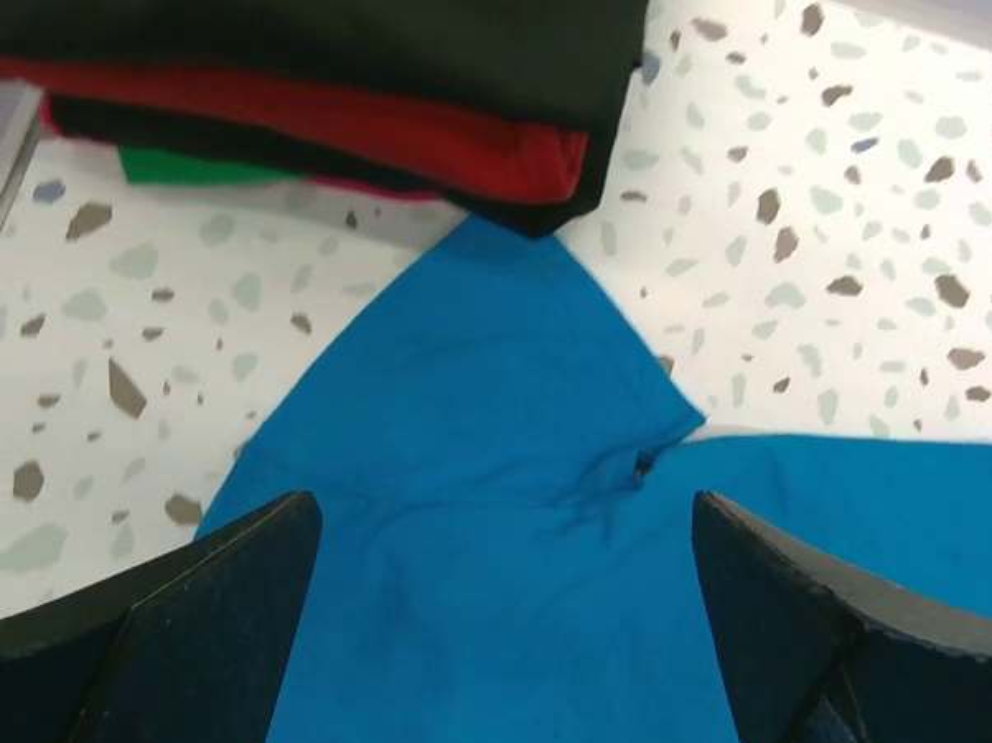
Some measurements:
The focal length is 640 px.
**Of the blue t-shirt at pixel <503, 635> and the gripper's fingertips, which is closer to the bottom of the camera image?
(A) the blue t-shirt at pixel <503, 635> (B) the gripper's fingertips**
(A)

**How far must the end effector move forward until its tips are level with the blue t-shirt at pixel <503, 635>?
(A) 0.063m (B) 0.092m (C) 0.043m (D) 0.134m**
(C)

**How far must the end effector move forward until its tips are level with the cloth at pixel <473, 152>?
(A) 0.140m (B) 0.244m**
(A)

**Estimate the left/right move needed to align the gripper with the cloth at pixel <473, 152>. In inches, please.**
Left: 0.6in.

